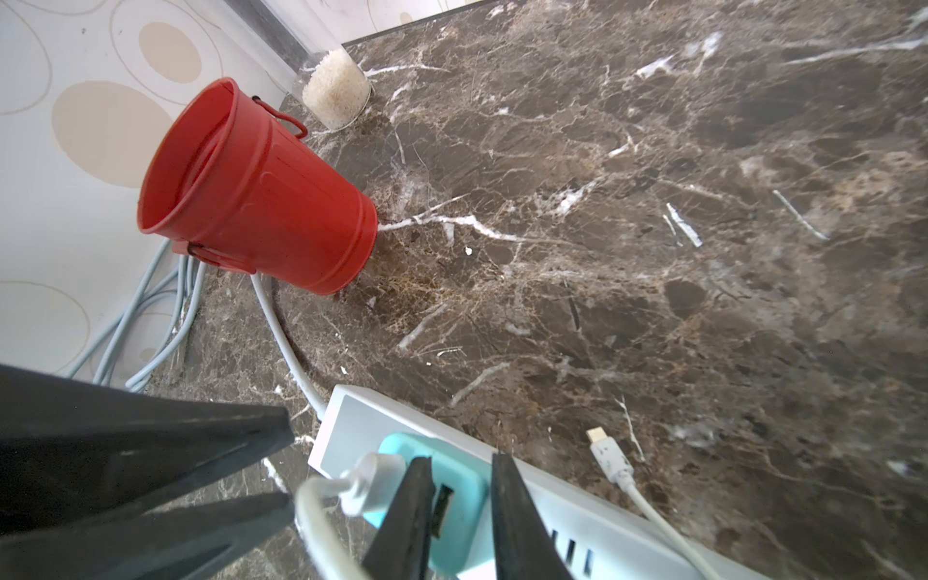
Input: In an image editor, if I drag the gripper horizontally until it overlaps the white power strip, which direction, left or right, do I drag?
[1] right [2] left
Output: [1] right
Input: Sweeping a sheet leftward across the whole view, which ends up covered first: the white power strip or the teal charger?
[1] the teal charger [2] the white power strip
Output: [2] the white power strip
